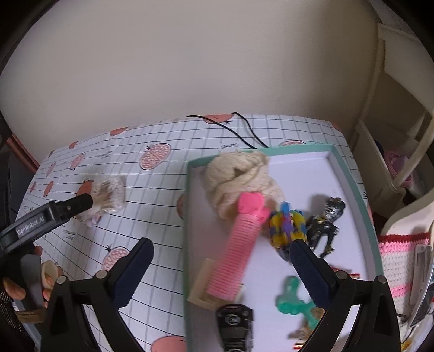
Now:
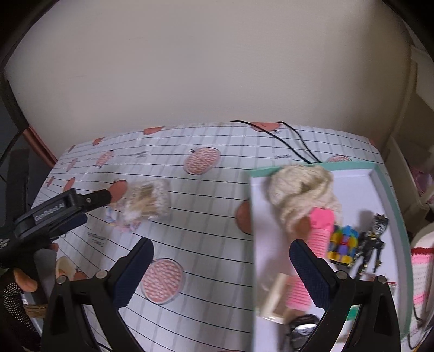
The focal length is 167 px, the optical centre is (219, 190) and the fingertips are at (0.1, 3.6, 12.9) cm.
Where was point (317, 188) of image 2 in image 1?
[247, 174]
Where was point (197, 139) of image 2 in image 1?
[153, 136]
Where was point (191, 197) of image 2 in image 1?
[142, 190]
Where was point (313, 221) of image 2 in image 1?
[240, 207]
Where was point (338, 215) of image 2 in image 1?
[277, 199]
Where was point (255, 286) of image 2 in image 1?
[187, 271]
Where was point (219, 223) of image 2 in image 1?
[163, 212]
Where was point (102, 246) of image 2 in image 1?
[74, 241]
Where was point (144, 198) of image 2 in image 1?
[102, 193]
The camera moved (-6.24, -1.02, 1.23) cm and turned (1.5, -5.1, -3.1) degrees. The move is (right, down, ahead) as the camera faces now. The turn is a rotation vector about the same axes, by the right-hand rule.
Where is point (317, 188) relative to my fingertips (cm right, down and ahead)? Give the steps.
Same point in image 1: (247, 174)
Lens distortion: too large to triangulate
Depth: about 16.3 cm
Right of the camera: about 10.8 cm
Down from the camera: about -0.2 cm
From the fingertips = (right, down, depth) - fingertips = (10.8, -0.2, 16.3) - (0.1, 3.6, 12.9) = (10.7, -3.8, 3.4) cm
Between the fingers? no
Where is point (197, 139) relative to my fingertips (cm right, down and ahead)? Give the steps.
Same point in image 1: (153, 136)
Lens distortion: too large to triangulate
Depth: about 33.8 cm
Right of the camera: about -4.7 cm
Down from the camera: about -10.8 cm
From the fingertips = (right, down, depth) - fingertips = (-4.7, -10.8, 33.8) - (0.1, 3.6, 12.9) = (-4.8, -14.4, 20.9) cm
Between the fingers? no
